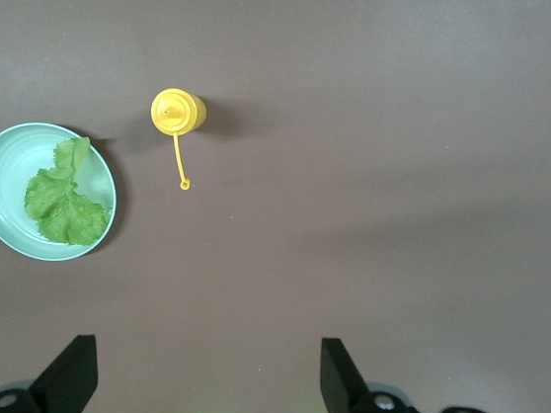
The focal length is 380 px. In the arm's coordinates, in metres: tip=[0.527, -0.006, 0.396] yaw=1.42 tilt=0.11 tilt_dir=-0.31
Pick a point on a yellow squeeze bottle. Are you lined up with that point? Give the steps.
Yellow squeeze bottle: pixel (178, 111)
Going straight down, the gripper lands at: (231, 185)
Error right in the image ≈ -0.049 m
Error up in the image ≈ 0.102 m
Image right, in the arm's axes = (cos(yaw), sin(yaw)) = (cos(1.42), sin(1.42)) = (0.150, 0.989)
Image up, in the arm's axes = (-sin(yaw), cos(yaw)) = (-0.989, 0.150)
Move = error right * image right + error up * image up = -0.049 * (0.150, 0.989) + 0.102 * (-0.989, 0.150) = (-0.108, -0.033) m
Target = tip + move = (0.527, -0.006) + (-0.108, -0.033) = (0.419, -0.039) m
Distance to move = sqrt((-0.108)^2 + (-0.033)^2) = 0.113 m
Lined up (within 0.02 m)? 0.113 >= 0.02, so no
